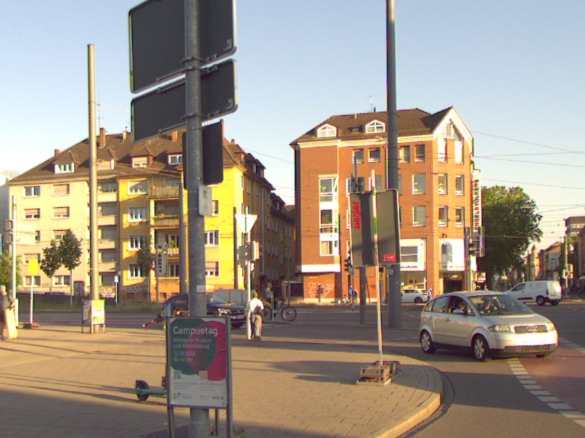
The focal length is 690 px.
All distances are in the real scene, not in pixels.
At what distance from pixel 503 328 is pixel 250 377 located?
6.41 m

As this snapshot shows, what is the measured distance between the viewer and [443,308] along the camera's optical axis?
57.6ft

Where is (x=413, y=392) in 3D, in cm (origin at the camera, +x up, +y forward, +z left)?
(-238, 1001, -169)

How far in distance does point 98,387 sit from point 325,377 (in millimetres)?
3821

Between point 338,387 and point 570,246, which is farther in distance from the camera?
point 570,246

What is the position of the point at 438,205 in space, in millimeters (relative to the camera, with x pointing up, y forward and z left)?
(1217, 74118, -14596)

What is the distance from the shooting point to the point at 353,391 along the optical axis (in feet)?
33.0

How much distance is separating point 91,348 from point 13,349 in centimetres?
216

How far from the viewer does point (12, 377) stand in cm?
1195

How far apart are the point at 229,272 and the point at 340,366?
62.6 metres

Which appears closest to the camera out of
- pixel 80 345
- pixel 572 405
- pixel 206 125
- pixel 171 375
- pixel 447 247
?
pixel 171 375

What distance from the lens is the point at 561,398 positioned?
9990 millimetres

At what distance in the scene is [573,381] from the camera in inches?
459

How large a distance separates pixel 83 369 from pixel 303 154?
209ft

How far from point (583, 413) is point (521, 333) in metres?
6.64

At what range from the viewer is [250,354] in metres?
16.4

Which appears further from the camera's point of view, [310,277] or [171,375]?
[310,277]

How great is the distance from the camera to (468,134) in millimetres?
77049

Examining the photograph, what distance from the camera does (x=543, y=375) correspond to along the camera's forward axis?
1268 centimetres

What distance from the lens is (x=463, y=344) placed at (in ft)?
54.8

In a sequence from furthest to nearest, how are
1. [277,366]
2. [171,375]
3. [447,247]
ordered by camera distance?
1. [447,247]
2. [277,366]
3. [171,375]

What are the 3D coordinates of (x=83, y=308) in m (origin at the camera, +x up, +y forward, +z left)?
(-3.21, 25.01, 7.86)

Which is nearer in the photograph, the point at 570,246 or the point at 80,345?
the point at 80,345
